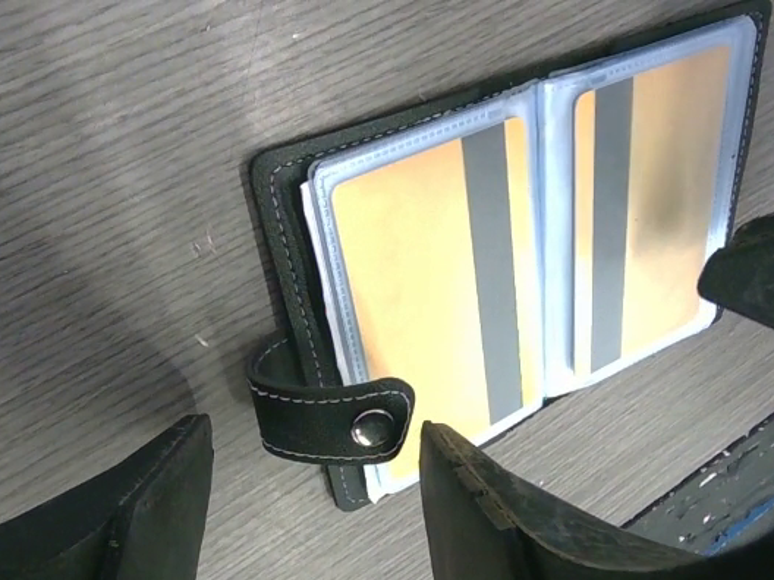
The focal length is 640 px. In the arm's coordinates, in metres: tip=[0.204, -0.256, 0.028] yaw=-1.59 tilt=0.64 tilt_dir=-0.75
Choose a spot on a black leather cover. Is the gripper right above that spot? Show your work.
Black leather cover: pixel (299, 418)
Spot straight below the gripper: (310, 430)
Offset right in the image ≈ -0.006 m
Offset up in the image ≈ 0.008 m
Image right, in the arm's axes = (cos(yaw), sin(yaw)) = (cos(-1.59), sin(-1.59)) = (-0.019, -1.000)
Image up, in the arm's axes = (-sin(yaw), cos(yaw)) = (1.000, -0.019)
Move = offset right × image right + offset up × image up = -0.006 × (-0.019, -1.000) + 0.008 × (1.000, -0.019) = (0.008, 0.006) m
Goal = tip + move = (0.204, -0.256) + (0.008, 0.006) = (0.212, -0.250) m
Length of the move = √(0.008² + 0.006²) = 0.010 m
Lined up (within 0.02 m)? 0.010 < 0.02, so yes
